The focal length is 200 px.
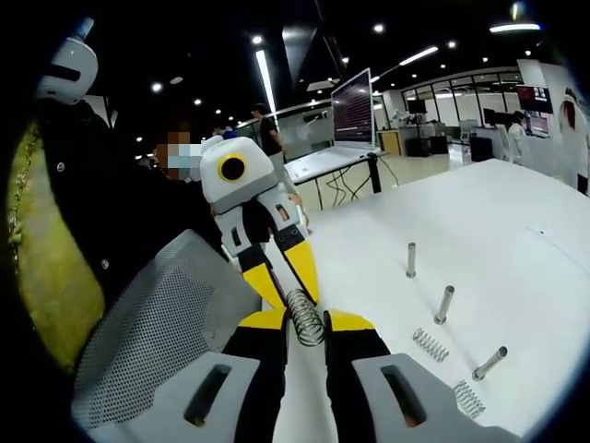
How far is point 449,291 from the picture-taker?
15.5 centimetres

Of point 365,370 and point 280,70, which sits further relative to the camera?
point 280,70

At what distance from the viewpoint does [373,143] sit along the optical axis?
475 mm

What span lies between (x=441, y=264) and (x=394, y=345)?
165mm

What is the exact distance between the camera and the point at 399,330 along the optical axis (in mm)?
194

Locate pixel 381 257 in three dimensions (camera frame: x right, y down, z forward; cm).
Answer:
(14.3, 5.9, 33.2)

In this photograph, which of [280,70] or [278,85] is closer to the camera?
[280,70]

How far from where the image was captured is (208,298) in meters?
0.244

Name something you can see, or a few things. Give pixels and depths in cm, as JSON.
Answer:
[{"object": "pins", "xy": [445, 304], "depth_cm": 16.2}, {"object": "spring", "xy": [305, 318], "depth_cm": 11.0}]

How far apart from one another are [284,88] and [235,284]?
5347 mm

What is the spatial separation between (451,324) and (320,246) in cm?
31.0

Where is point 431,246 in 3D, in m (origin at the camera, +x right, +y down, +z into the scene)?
(0.240, 0.040, 0.305)

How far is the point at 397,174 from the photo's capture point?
3.055m

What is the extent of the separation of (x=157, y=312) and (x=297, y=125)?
5.883 m

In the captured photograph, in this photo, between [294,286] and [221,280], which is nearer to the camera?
[221,280]

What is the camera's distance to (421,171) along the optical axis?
2935 mm

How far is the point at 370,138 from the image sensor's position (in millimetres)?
485

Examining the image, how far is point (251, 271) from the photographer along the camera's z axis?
147 millimetres
